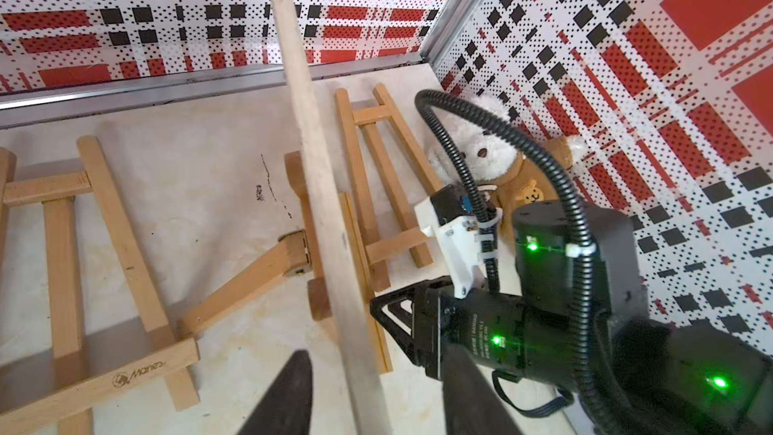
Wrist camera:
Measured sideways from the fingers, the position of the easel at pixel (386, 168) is 1.5 cm right.
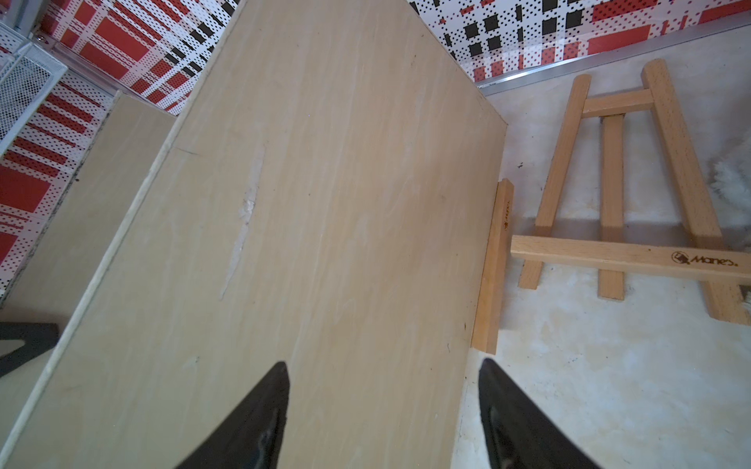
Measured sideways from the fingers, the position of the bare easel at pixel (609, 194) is 26.5 cm right.
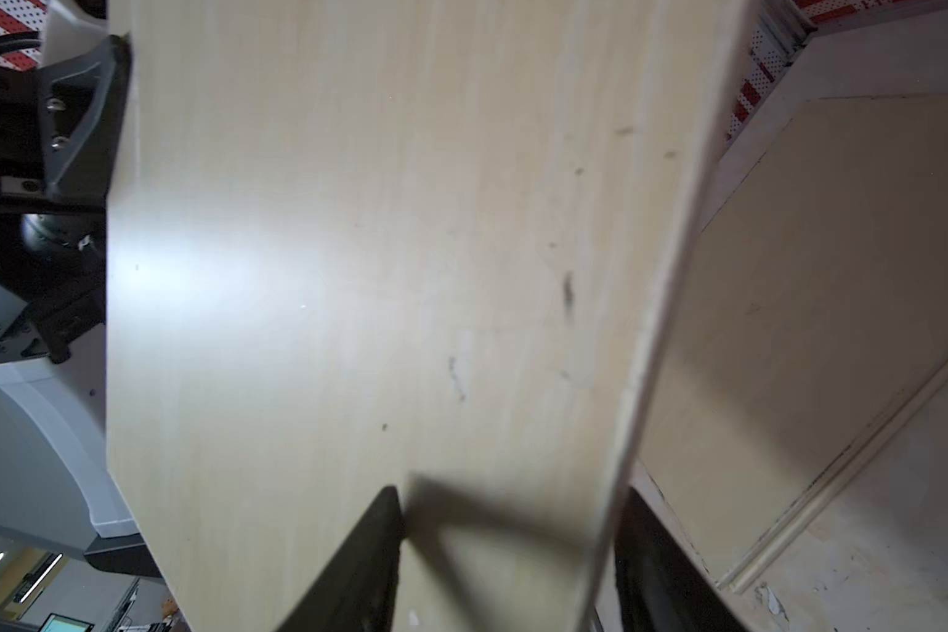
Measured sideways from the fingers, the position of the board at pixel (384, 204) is 2.7 cm left.
